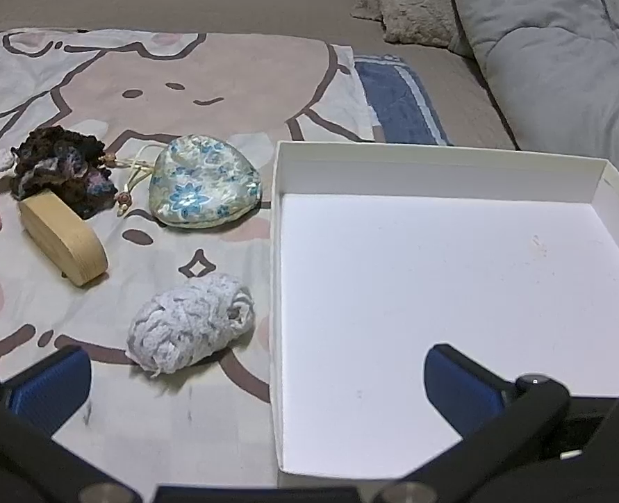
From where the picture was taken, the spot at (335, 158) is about 40.9 centimetres away.
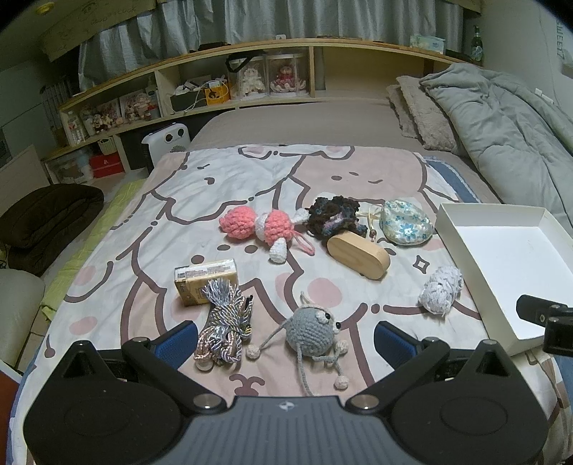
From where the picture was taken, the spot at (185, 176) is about 57.1 centimetres away.
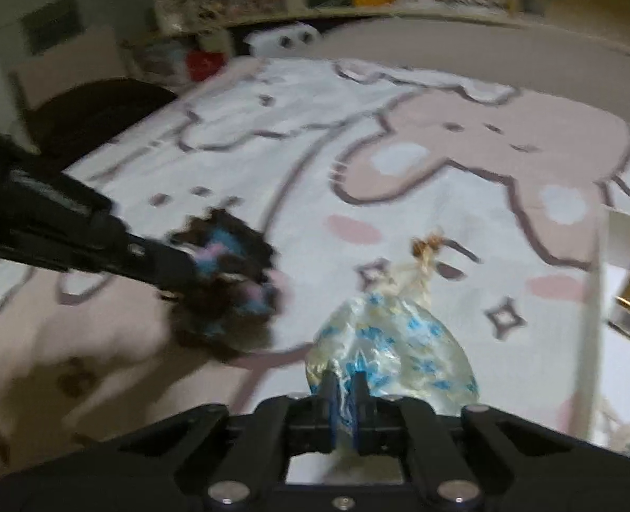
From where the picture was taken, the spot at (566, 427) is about 16.6 centimetres away.
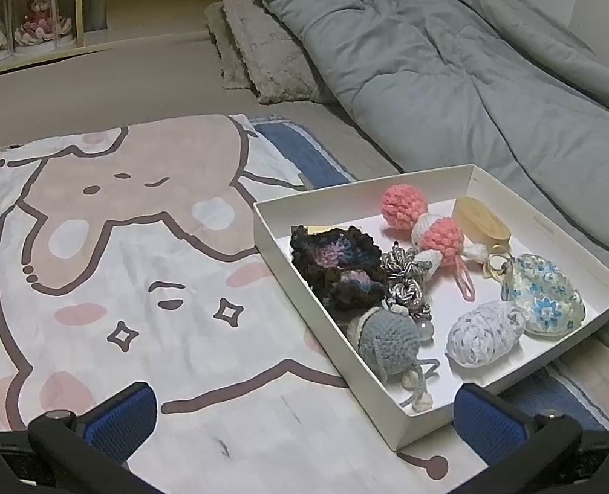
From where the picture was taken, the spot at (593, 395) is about 35.5 centimetres away.
